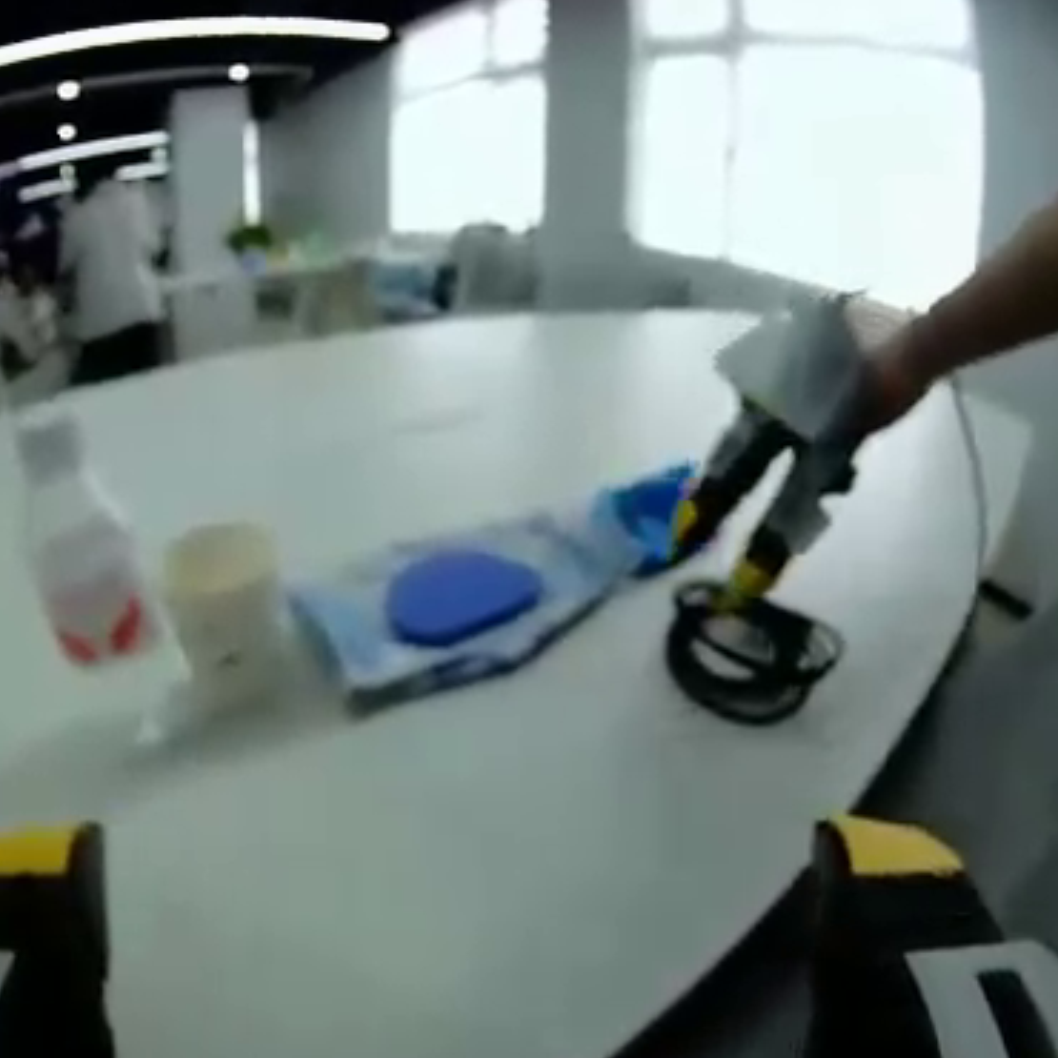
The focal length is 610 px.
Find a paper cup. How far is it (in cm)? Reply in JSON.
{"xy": [227, 607], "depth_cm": 28.4}
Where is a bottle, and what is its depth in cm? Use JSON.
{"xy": [78, 536], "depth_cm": 22.9}
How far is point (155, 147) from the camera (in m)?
4.322
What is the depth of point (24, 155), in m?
3.533
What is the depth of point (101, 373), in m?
2.331
